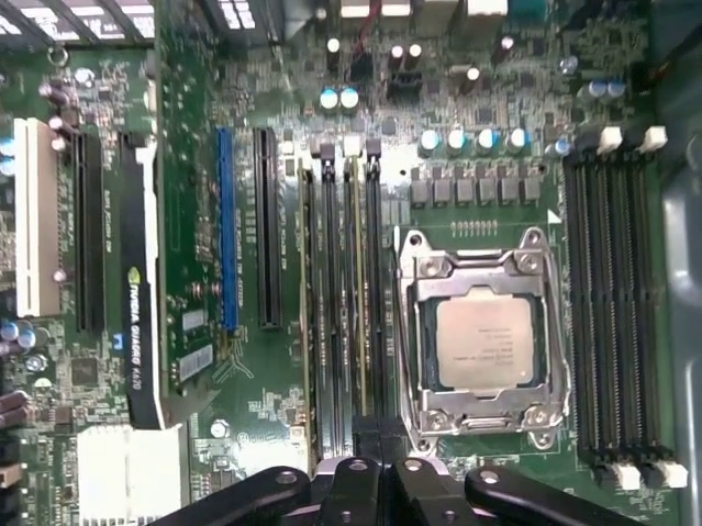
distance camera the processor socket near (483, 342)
It's 19.4 cm away.
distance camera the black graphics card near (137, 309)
It's 13.1 cm away.
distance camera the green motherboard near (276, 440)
It's 19.7 cm away.
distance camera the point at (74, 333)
It's 19.8 cm away.
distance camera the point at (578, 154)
It's 19.7 cm away.
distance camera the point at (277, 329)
It's 20.0 cm away.
